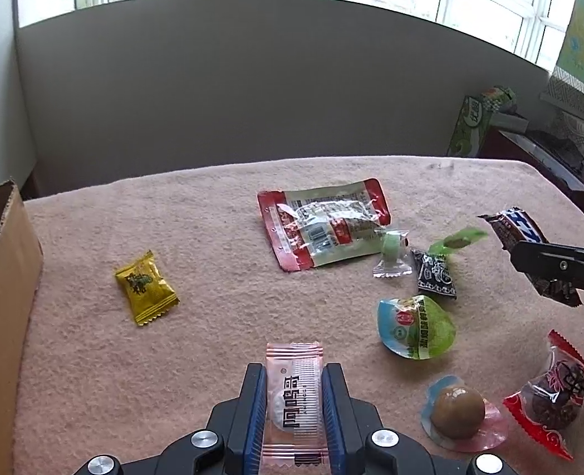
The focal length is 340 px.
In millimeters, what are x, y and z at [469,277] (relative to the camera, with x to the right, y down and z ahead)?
(133, 27, 231)

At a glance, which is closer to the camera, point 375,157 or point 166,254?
point 166,254

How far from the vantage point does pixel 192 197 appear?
0.273 meters

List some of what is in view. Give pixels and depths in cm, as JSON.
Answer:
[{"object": "pink sachet", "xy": [293, 400], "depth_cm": 10.6}]

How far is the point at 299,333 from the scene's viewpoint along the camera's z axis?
18.1 cm

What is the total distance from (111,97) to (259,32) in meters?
0.331

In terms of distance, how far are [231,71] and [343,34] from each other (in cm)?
26.2

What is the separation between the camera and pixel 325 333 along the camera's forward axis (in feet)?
0.600

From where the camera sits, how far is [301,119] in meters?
0.783

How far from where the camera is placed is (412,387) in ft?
0.515

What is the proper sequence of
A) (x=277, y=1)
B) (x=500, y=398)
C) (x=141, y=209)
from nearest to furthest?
(x=500, y=398) → (x=141, y=209) → (x=277, y=1)

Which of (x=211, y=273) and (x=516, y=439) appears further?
(x=211, y=273)

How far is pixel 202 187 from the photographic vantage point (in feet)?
0.936

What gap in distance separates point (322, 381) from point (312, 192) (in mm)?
188

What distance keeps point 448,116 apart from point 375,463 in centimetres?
102.2

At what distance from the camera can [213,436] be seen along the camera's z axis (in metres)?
0.073

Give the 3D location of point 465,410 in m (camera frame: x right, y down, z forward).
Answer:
(0.083, 0.079, 0.132)

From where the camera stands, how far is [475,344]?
18.3 centimetres
